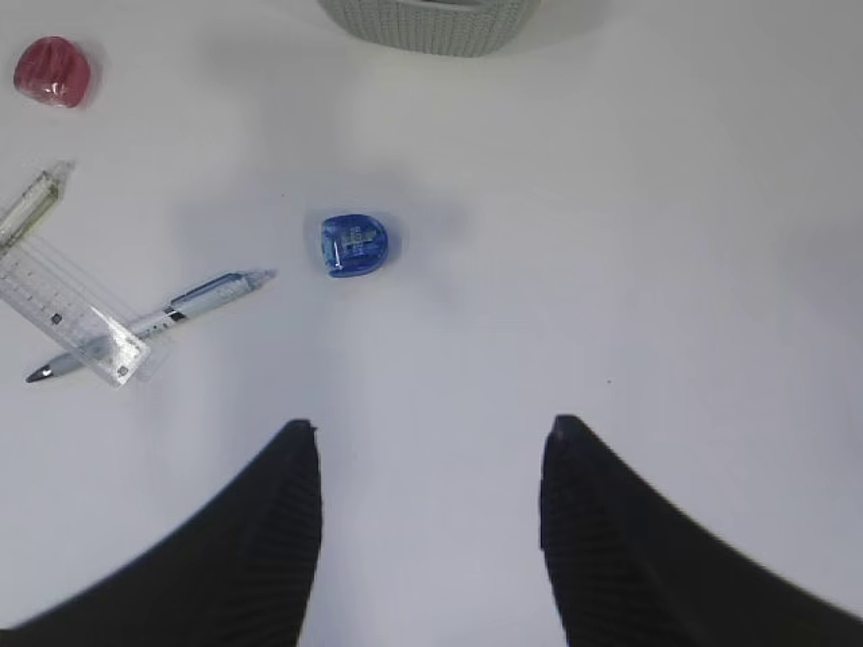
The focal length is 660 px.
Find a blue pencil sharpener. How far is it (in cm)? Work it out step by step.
Pixel: (355, 243)
Endpoints: (321, 245), (387, 245)
Size in the image = 387 - 321 = 66 px
True size ~ 4.0 cm
Distance = focal length * true size / size in the image = 660 * 4.0 / 66 = 40.0 cm
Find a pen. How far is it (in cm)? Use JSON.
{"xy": [232, 286], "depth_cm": 40.0}
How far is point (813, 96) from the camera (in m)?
0.445
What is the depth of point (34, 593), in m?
0.379
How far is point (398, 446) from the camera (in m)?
0.399
